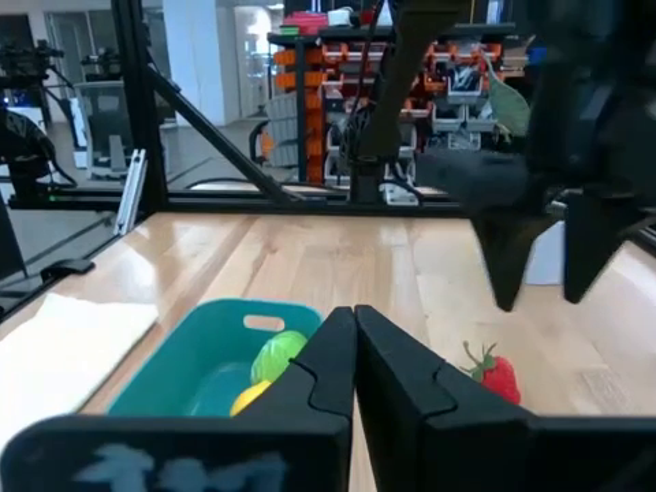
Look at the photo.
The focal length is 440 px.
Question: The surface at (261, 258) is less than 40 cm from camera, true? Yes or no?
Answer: No

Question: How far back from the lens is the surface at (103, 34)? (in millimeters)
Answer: Approx. 4327 mm

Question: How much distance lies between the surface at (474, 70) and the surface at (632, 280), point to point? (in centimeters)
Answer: Approx. 185.4 cm

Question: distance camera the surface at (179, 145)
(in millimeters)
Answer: Approx. 3671 mm

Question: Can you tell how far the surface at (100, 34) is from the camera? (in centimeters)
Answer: Approx. 432.8 cm

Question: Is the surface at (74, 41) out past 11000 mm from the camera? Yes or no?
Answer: No

